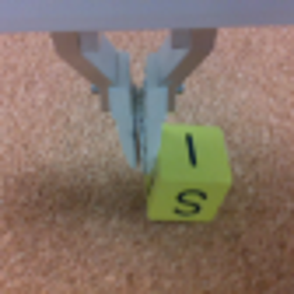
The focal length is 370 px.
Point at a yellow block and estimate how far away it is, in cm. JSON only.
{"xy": [190, 176], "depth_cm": 16.2}
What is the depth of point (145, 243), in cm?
18.5
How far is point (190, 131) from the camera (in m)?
0.18
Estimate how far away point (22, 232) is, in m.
0.19
